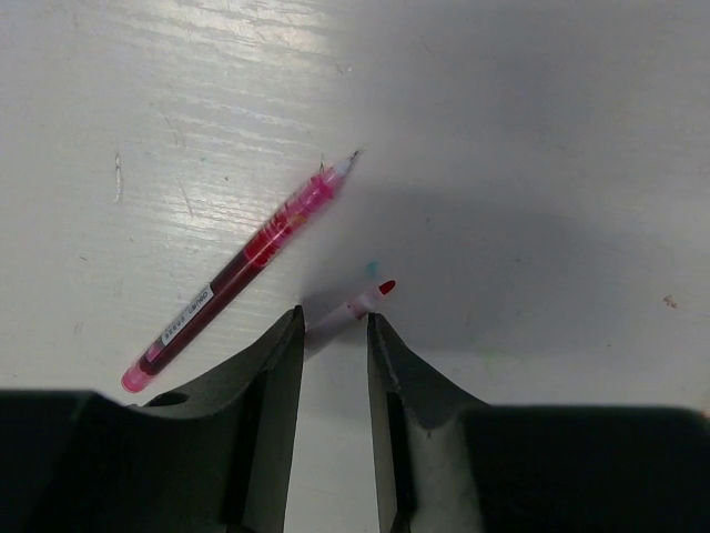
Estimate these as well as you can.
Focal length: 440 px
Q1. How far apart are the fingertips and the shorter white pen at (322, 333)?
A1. 1.2 cm

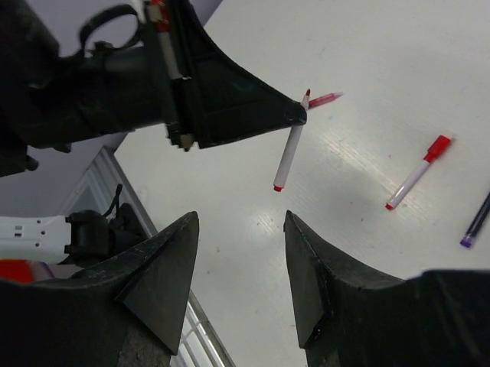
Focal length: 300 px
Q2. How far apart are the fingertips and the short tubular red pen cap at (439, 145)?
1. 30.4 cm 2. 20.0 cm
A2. 1. 30.4 cm

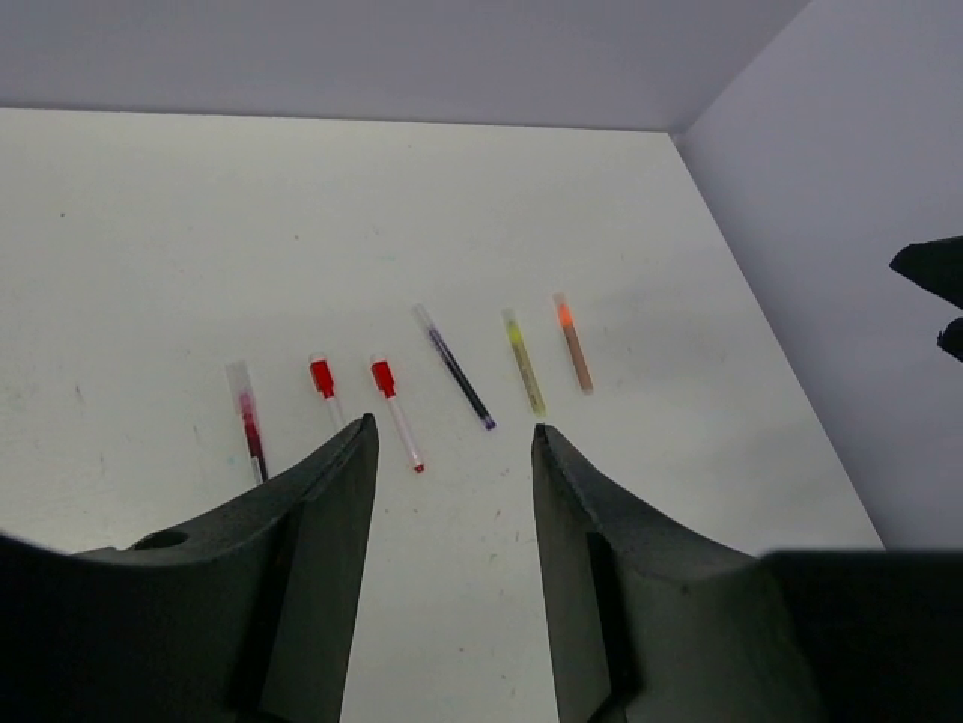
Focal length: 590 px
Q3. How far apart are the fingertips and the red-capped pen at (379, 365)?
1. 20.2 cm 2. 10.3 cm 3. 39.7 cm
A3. 3. 39.7 cm

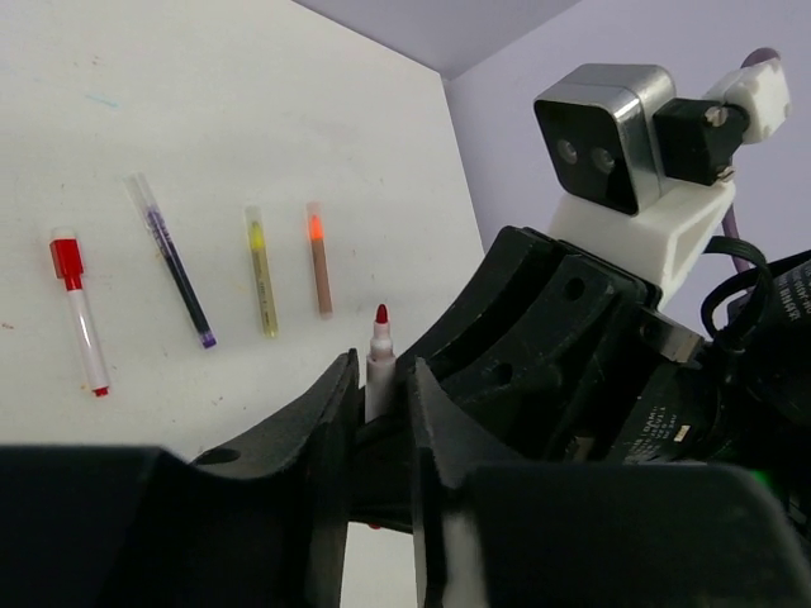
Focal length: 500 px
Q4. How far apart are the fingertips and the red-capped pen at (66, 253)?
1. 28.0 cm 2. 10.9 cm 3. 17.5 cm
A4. 1. 28.0 cm

